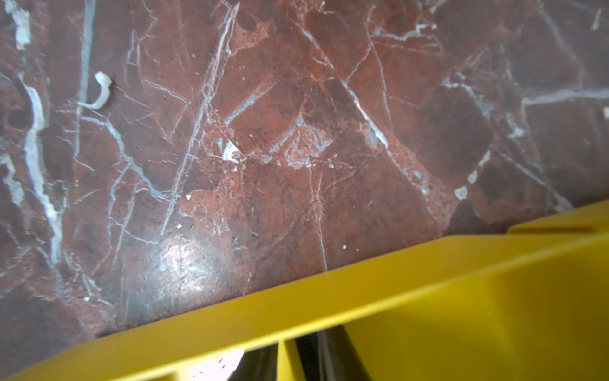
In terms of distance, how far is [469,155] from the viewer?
107mm

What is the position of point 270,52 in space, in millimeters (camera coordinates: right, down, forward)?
(-16, -77, 128)

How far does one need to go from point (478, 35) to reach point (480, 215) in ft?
0.300

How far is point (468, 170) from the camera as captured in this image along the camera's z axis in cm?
10.6

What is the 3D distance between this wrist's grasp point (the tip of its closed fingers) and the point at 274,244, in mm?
32

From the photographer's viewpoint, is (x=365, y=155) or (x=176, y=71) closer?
(x=365, y=155)

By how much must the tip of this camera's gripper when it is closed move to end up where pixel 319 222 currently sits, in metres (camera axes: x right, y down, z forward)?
(0.011, -0.036, 0.014)

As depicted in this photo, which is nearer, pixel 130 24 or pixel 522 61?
pixel 522 61

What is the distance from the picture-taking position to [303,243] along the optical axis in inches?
4.27

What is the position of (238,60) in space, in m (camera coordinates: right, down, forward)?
(-0.035, -0.074, 0.129)

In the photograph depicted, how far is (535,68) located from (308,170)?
0.126 meters

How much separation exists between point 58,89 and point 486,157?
0.258 metres

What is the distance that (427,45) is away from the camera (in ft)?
0.387

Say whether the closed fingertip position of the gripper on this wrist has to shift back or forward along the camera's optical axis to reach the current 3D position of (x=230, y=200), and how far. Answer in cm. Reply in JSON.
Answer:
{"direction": "forward", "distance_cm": 2.1}

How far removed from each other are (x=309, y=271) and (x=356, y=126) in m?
0.075

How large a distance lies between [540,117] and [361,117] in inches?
3.41

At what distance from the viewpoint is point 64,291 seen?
0.118m

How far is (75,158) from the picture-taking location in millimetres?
131

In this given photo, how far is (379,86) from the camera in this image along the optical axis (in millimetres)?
117

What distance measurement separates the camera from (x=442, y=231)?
103mm

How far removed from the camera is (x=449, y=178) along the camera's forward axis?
4.17 inches

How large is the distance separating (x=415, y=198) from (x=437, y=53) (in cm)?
7.7

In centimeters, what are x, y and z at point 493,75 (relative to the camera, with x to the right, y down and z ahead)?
(10.2, -5.6, 11.1)

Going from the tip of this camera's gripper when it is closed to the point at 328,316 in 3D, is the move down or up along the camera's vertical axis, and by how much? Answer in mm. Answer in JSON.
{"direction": "up", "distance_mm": 22}

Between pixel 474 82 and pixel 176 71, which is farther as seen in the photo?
pixel 176 71
